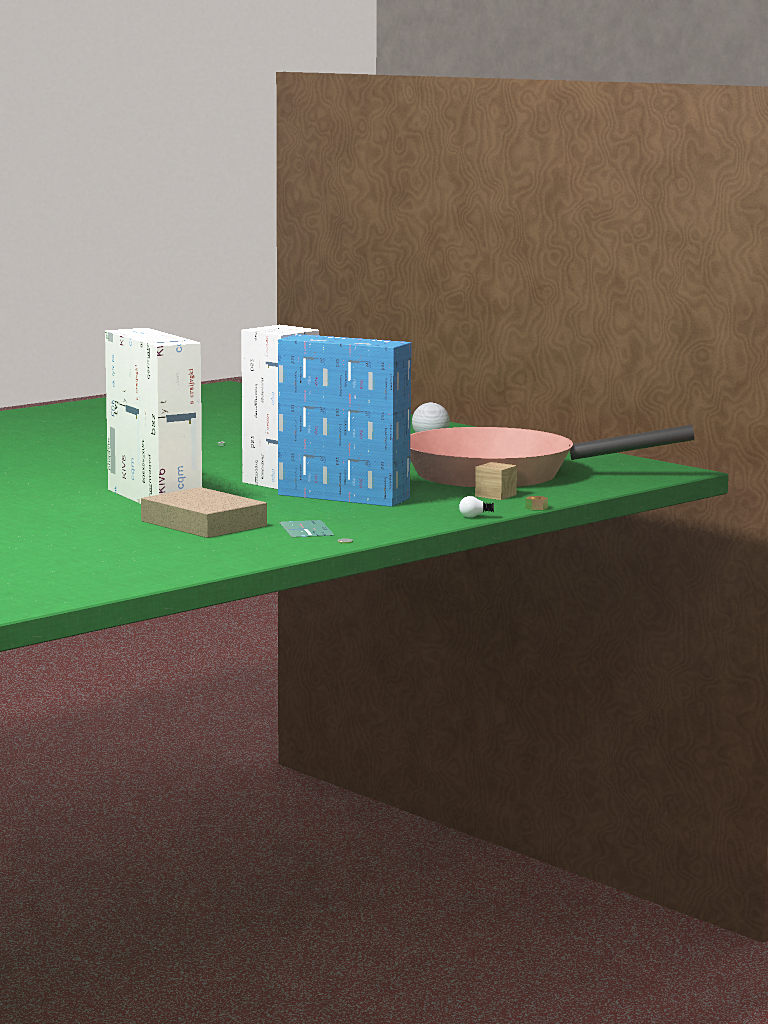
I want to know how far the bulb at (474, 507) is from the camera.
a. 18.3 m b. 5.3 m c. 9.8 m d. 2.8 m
d

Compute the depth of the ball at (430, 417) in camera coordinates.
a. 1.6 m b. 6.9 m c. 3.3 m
c

